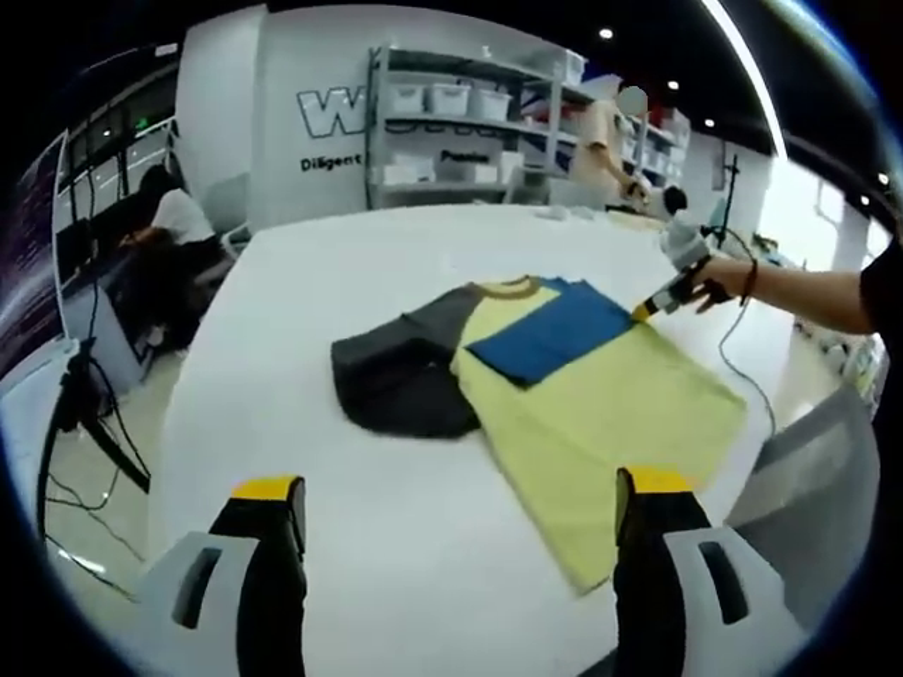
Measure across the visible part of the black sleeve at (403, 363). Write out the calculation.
Physical size ≈ 12.9 cm
Opposite edges: (332, 363), (449, 363)
Apparent size = 449 − 332 = 117 px
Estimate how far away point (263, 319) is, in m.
0.39
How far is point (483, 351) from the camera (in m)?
0.35
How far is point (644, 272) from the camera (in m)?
0.66
